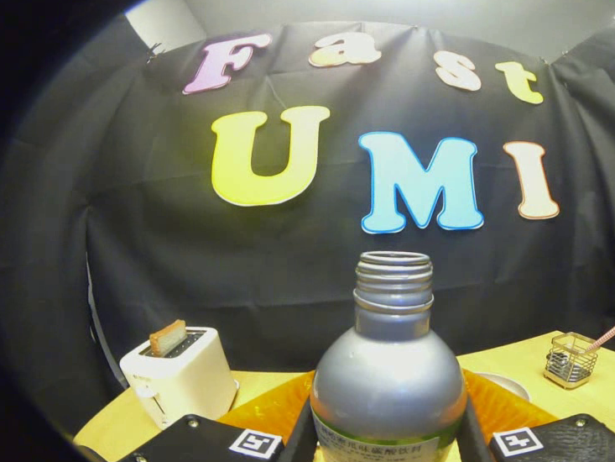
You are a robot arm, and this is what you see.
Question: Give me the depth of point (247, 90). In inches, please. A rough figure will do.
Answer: 28 inches

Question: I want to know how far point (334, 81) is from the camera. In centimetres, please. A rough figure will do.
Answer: 69 centimetres

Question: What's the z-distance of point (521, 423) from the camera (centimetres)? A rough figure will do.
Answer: 5 centimetres

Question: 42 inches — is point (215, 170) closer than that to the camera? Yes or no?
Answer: Yes

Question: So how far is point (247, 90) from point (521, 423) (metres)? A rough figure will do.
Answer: 0.90 metres

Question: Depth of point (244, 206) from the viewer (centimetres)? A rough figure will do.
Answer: 65 centimetres

